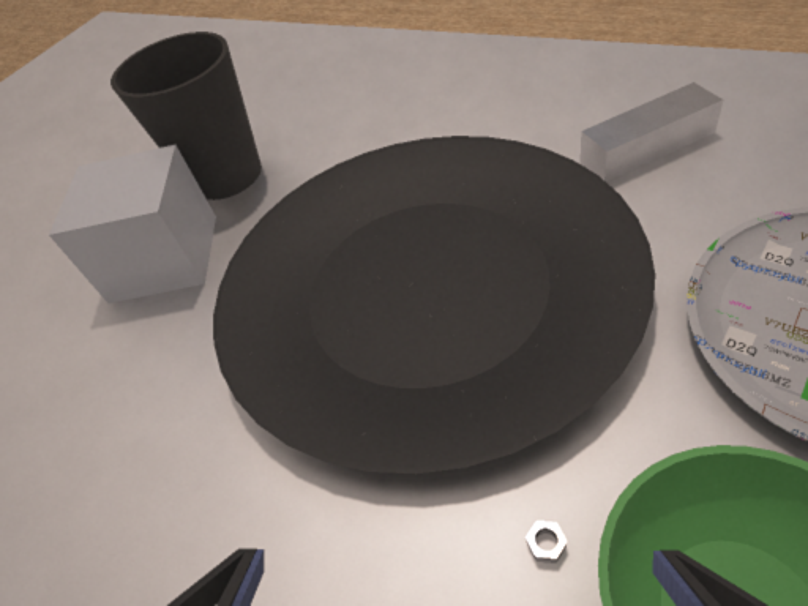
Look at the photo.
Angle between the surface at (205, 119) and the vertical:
7 degrees
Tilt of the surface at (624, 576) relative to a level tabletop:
57 degrees
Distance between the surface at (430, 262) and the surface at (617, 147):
12 centimeters
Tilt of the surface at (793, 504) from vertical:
31 degrees
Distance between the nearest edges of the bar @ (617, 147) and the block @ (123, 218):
24 centimeters
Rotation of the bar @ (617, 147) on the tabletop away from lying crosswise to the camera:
24 degrees
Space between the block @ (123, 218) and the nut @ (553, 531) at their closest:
23 centimeters
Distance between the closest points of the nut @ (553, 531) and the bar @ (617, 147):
21 centimeters
